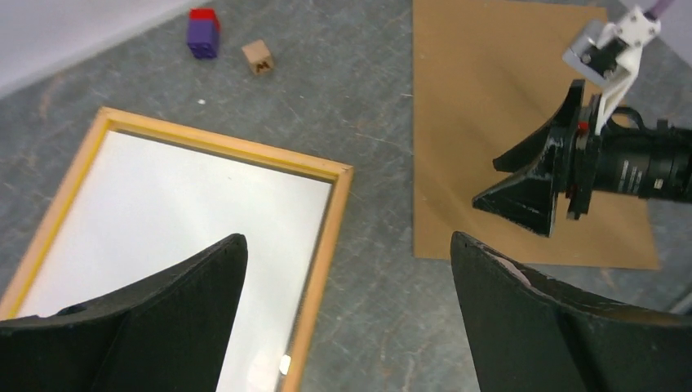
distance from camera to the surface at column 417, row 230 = 17.1 inches
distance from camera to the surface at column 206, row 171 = 17.7 inches
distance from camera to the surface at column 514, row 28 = 20.9 inches
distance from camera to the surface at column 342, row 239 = 16.9 inches
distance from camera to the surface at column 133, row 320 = 2.8 inches
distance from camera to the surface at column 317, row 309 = 15.9 inches
